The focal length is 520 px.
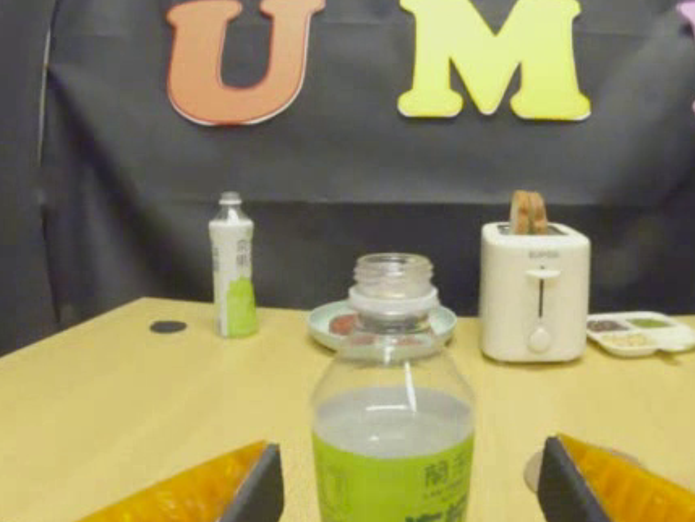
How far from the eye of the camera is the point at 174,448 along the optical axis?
37.1cm

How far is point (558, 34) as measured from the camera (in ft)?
2.541

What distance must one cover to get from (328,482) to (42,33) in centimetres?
107.3

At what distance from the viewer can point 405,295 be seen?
0.166m

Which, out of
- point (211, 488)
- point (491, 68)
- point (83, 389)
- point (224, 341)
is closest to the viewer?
point (211, 488)

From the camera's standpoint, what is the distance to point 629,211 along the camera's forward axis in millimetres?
784

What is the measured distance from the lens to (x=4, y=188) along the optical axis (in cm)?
79.1

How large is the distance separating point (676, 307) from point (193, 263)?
85.9cm

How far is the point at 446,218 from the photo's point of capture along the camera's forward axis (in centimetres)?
83.1

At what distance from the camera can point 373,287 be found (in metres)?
0.169

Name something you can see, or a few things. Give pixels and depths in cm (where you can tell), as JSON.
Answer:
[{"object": "wooden table", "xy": [49, 427], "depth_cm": 37.7}, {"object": "coaster", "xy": [537, 469]}]

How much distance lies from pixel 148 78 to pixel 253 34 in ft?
0.715

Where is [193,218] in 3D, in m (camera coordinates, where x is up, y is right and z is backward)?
(0.083, -0.271, -0.885)

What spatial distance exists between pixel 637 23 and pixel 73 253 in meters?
1.164

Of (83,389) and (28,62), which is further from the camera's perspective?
(28,62)

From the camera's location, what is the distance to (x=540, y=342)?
0.546m

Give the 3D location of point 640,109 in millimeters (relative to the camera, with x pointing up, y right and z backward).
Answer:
(298, 495, -756)

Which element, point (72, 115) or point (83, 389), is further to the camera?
point (72, 115)
